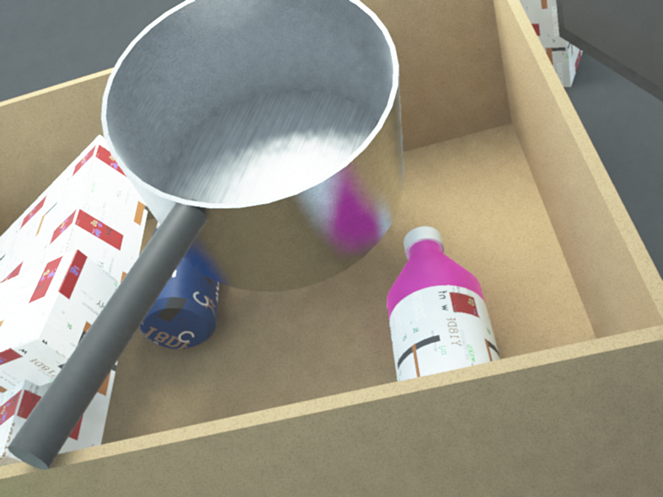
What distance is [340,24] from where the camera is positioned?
54.6 centimetres

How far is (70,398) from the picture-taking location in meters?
0.367

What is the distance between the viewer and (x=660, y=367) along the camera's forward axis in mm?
329

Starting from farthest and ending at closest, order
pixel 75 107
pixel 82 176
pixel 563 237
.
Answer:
pixel 75 107, pixel 82 176, pixel 563 237

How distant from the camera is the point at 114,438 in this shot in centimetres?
58.2

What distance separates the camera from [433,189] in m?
0.677

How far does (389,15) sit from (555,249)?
9.44 inches

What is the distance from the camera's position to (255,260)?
498 millimetres

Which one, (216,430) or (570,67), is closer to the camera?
(216,430)

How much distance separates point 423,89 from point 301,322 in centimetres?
24.4

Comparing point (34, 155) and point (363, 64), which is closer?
point (363, 64)

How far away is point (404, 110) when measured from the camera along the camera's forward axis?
694mm

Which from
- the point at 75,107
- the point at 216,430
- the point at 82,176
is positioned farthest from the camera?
the point at 75,107

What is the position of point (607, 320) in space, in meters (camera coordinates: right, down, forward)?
(0.170, 0.044, 0.455)

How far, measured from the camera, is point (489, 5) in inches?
24.61

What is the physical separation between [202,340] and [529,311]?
262mm

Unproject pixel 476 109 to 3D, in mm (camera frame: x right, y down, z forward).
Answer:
(136, -131, 697)

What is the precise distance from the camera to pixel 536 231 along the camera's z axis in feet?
1.983

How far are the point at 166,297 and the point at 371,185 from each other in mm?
201

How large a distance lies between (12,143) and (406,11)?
1.263 feet

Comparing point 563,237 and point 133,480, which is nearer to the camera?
point 133,480

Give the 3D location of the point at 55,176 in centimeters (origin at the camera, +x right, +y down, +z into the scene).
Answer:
(-27.1, -7.1, 72.7)

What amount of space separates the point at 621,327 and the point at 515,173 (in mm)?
265
